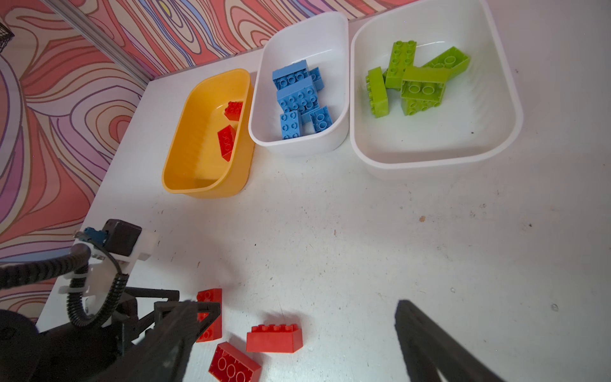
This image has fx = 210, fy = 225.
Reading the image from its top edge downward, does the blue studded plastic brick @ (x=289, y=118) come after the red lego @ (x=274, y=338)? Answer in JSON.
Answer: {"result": "no"}
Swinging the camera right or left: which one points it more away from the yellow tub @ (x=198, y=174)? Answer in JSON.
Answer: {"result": "right"}
